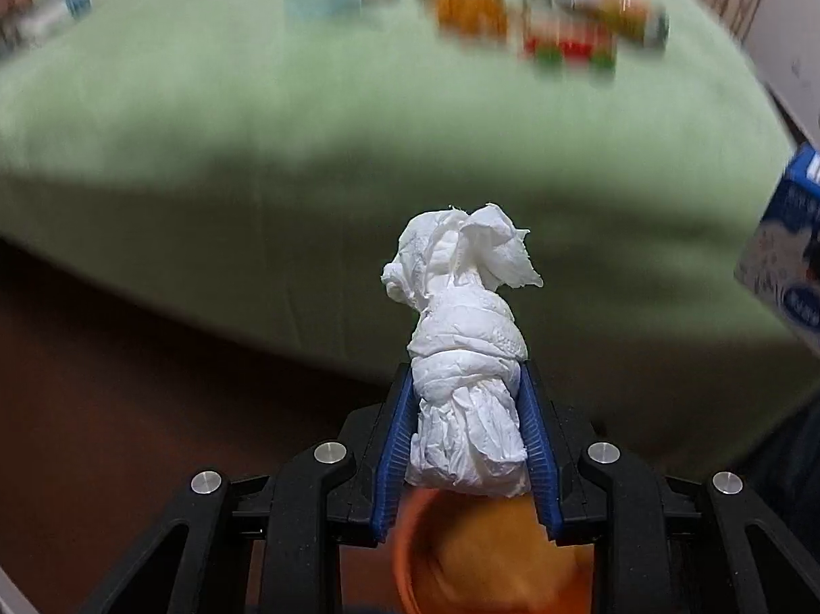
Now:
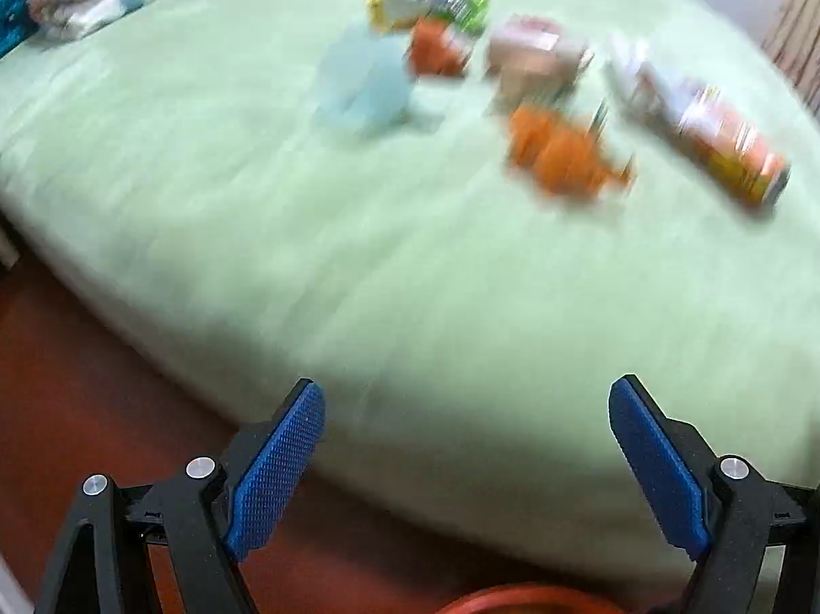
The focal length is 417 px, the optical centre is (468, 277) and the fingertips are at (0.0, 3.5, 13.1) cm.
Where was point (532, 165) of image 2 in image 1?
[457, 22]
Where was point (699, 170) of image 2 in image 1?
[593, 28]
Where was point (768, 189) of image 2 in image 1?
[647, 29]
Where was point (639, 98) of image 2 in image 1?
out of view
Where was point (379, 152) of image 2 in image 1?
[341, 33]
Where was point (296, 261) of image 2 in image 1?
[284, 103]
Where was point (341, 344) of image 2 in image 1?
[325, 142]
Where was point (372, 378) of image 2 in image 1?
[354, 158]
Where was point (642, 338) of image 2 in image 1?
[550, 108]
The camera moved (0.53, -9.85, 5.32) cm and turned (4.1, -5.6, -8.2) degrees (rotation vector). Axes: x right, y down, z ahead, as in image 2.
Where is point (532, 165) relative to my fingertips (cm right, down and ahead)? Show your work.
Same point in image 1: (457, 22)
Lens distortion: too large to triangulate
Depth by eye ~ 23.0 cm
Right of the camera = (x - centre x) * depth / focal length = (532 - 468) * 23.0 / 417 = 3.5 cm
Down from the camera = (y - centre y) * depth / focal length = (165 - 277) * 23.0 / 417 = -6.2 cm
Offset = (right, down, depth) - fingertips = (3.5, -6.2, 23.0) - (0.0, 3.5, 13.1) = (3.5, -9.7, 9.9) cm
Between the fingers? no
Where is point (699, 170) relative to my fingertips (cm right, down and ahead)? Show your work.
Same point in image 1: (593, 28)
Lens distortion: too large to triangulate
Depth by eye ~ 25.7 cm
Right of the camera ~ 16.4 cm
Down from the camera ~ -7.6 cm
Offset = (right, down, depth) - fingertips = (16.4, -7.6, 25.7) - (0.0, 3.5, 13.1) = (16.4, -11.1, 12.6) cm
Between the fingers? no
